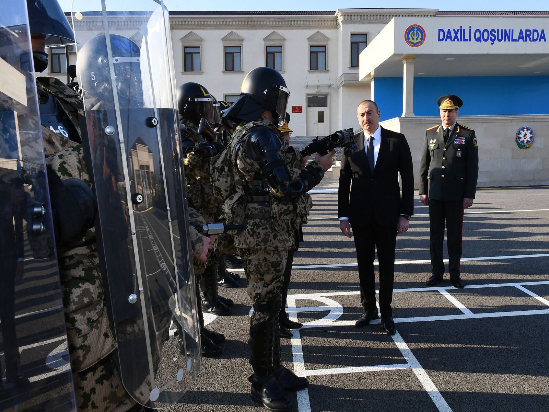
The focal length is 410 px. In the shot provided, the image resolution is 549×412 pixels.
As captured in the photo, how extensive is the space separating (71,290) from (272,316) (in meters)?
1.64

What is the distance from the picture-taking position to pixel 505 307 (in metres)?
4.25

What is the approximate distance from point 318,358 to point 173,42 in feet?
96.4

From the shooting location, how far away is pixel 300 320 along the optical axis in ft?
13.4

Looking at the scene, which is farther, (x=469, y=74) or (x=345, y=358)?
(x=469, y=74)

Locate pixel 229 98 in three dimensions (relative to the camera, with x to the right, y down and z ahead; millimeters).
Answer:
(-3363, -8043, 30844)

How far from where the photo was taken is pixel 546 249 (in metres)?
6.55

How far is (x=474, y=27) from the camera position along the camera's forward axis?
16.0 metres

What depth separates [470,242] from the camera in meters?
7.10

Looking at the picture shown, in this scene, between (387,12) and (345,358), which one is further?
(387,12)

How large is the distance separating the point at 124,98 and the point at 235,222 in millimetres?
1540

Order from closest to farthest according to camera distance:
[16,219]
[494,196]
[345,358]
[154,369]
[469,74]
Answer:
1. [16,219]
2. [154,369]
3. [345,358]
4. [494,196]
5. [469,74]

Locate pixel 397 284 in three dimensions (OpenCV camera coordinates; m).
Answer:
(1.50, 0.96, 5.07)

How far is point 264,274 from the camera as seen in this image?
104 inches

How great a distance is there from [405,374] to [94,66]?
2.87 meters

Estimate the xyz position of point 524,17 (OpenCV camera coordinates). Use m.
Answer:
(9.72, -7.34, 16.11)

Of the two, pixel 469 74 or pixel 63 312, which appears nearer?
pixel 63 312

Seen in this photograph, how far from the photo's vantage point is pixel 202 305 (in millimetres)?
4395

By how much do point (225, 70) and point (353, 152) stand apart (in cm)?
2879

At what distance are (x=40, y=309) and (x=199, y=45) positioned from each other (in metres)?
32.2

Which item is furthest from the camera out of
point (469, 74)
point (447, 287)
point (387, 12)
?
point (387, 12)

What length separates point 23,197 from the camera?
107 centimetres

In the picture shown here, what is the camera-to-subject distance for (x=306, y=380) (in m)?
2.93
